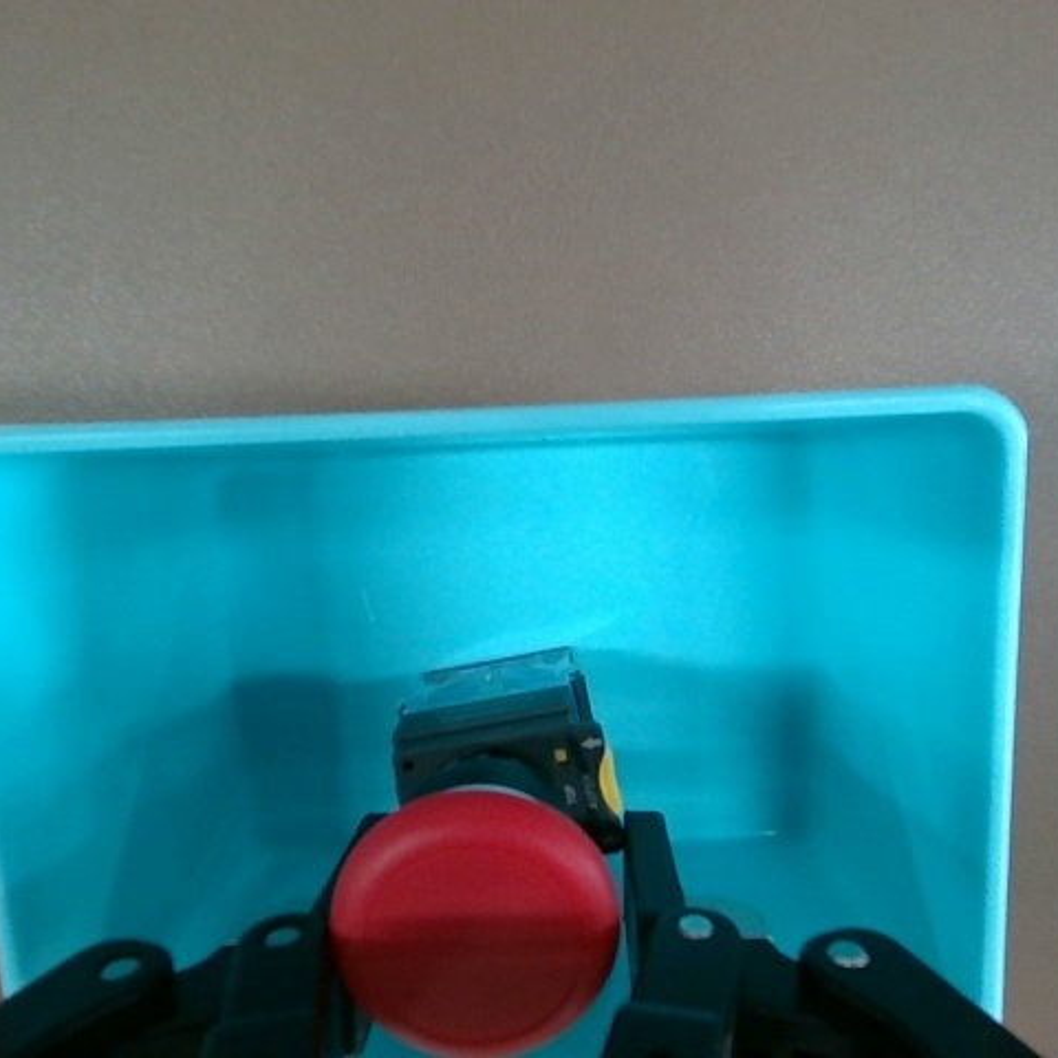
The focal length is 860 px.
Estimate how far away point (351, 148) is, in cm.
16.8
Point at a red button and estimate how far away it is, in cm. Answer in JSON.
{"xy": [481, 913], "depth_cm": 11.5}
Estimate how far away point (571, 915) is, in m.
0.116
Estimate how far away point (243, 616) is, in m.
0.182
